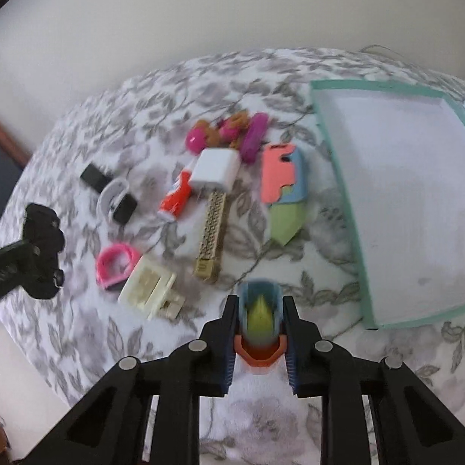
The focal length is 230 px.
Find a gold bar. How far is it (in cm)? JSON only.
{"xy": [212, 236], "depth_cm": 19.4}
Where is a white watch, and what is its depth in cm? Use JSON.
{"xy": [118, 200], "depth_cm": 22.0}
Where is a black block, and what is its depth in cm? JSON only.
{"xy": [93, 175], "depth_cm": 24.1}
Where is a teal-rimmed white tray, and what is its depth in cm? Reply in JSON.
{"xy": [432, 208], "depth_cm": 18.3}
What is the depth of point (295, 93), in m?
0.280
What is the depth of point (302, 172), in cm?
20.7
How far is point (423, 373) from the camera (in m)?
0.133
